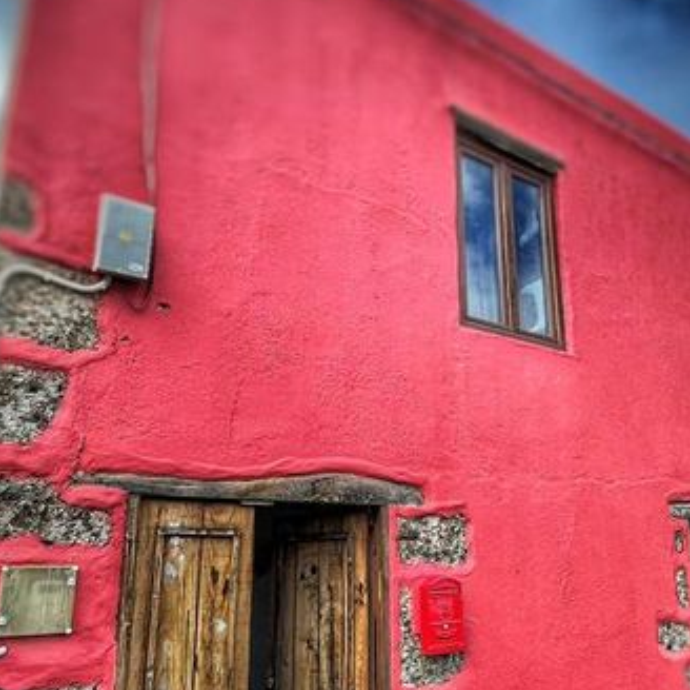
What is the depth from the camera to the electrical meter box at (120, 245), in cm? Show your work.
Edge pixels: (123, 197), (123, 282)
True size across the view ~ 33.8 cm
Apparent size = 282 - 197 = 85 px
Focal length ~ 730 px
Depth = focal length * true size / apparent size = 730 * 33.8 / 85 = 290.3 cm
